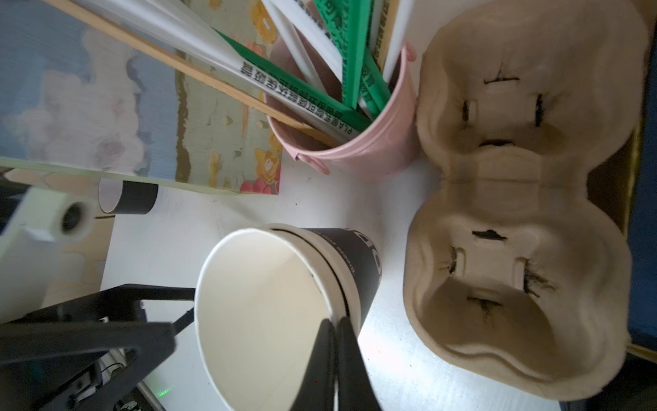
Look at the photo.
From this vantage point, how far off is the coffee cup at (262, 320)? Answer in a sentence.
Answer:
In camera coordinates, the coffee cup at (262, 320) has a depth of 14.8 centimeters.
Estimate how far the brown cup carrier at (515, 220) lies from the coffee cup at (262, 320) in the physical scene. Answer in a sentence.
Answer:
The vector from the coffee cup at (262, 320) to the brown cup carrier at (515, 220) has a length of 16.6 centimeters.
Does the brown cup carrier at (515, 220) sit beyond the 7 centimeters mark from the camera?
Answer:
Yes.
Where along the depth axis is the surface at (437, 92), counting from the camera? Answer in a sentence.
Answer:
The picture puts the surface at (437, 92) at a depth of 15.3 centimeters.
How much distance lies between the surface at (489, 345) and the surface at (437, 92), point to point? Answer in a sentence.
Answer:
The surface at (489, 345) and the surface at (437, 92) are 14.9 centimeters apart.
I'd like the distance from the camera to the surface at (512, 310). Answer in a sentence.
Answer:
Seen from the camera, the surface at (512, 310) lies at a depth of 15.7 centimeters.
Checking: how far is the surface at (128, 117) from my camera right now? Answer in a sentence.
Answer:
From the lens, the surface at (128, 117) is about 15.1 centimeters away.
